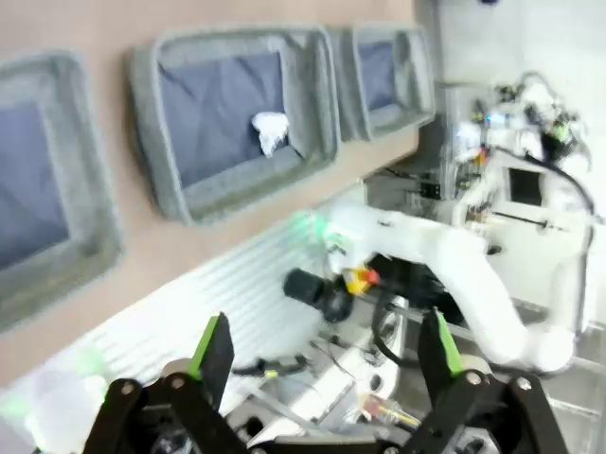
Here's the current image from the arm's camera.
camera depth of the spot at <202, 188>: 438 millimeters.
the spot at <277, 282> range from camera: 835 millimeters.
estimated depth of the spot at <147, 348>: 580 millimeters.
